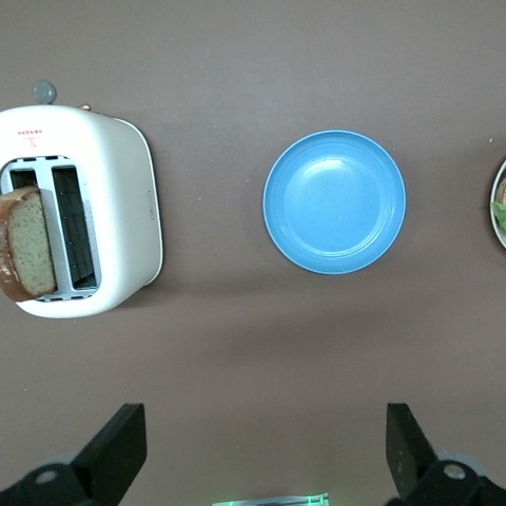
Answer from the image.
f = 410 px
Operator: Is the left half of the image free of the blue plate near <335, 199>?
Robot: Yes.
Operator: With x increasing rightward, is the step dx from the toaster to the image centre positive?
Robot: Yes.
